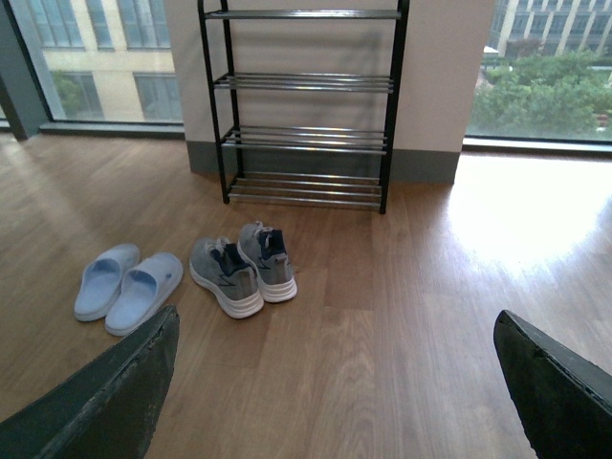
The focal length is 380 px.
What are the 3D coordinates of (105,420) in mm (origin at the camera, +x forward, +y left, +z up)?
(68, 36, -34)

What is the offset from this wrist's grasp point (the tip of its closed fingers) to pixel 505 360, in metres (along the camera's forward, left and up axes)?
(-0.009, -0.040, -0.008)

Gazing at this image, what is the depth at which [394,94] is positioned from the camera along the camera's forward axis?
97.7 centimetres

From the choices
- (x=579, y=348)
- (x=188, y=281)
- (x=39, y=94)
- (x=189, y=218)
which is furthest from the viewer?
(x=39, y=94)

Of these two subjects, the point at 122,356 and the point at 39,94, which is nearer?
the point at 122,356

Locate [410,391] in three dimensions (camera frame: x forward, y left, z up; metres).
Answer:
(0.642, -0.177, -0.267)

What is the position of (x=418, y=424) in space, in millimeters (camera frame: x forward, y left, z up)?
(596, -177, -300)

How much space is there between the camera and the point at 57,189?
1242mm

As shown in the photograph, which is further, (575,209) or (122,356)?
(575,209)

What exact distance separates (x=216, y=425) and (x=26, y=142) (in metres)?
1.620

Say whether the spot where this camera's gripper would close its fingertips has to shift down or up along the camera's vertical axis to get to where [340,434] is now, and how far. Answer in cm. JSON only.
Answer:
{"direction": "down", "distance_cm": 28.7}

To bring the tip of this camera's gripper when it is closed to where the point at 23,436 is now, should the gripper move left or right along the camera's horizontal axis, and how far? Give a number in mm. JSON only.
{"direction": "left", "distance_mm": 51}

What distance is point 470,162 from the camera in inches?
57.49

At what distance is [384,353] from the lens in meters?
0.706

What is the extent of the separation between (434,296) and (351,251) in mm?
236

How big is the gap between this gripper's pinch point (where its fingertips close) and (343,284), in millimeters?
775

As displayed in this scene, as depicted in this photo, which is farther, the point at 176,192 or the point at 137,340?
the point at 176,192

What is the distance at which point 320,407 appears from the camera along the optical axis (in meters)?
0.619

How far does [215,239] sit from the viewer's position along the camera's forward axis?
98.8 cm

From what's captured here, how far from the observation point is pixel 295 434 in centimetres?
58.5

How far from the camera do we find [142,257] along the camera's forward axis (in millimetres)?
934

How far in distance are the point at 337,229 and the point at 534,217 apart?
58.7cm

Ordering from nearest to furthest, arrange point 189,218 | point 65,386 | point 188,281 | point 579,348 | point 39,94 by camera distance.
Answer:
point 65,386, point 579,348, point 188,281, point 189,218, point 39,94

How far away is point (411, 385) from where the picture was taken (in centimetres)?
65.0

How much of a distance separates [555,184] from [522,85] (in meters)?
0.383

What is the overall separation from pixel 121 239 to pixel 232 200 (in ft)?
1.124

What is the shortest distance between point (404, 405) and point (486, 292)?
35.9 centimetres
